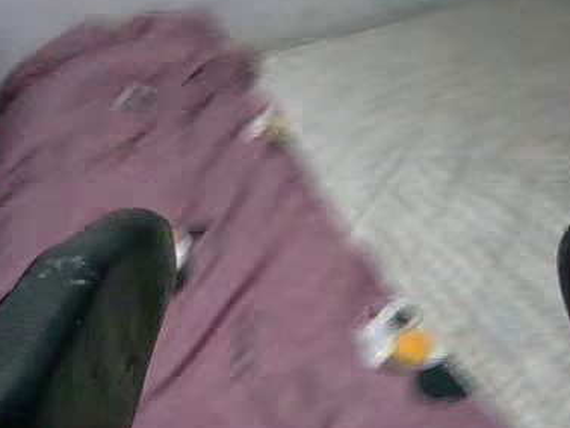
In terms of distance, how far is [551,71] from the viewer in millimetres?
1011

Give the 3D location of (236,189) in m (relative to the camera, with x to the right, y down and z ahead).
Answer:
(-0.062, -0.031, 0.807)

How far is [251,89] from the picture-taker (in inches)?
45.72

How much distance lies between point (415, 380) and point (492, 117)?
532 mm

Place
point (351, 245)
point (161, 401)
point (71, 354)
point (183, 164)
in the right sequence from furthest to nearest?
1. point (183, 164)
2. point (351, 245)
3. point (161, 401)
4. point (71, 354)

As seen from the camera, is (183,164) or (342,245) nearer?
(342,245)

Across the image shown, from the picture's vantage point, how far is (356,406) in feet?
1.606

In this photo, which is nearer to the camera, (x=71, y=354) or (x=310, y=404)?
(x=71, y=354)

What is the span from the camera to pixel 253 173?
2.739 ft

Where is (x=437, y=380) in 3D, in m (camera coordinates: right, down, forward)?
(0.127, 0.139, 0.505)

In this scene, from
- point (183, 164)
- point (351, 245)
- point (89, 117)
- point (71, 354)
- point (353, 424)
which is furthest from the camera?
point (89, 117)

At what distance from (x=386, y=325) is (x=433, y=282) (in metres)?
0.097

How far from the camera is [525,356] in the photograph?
525 millimetres

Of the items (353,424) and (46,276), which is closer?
(46,276)

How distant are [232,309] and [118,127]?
1.569ft

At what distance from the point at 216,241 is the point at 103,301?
647mm

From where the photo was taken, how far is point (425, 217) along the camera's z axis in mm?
723

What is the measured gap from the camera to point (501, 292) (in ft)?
1.950

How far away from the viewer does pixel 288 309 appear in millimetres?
602

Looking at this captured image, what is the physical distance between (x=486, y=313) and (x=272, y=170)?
367 mm

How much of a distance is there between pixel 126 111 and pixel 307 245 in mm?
491

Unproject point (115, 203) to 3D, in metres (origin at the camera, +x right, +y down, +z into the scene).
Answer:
(-0.223, -0.014, 0.834)

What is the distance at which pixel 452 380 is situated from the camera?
1.657 ft
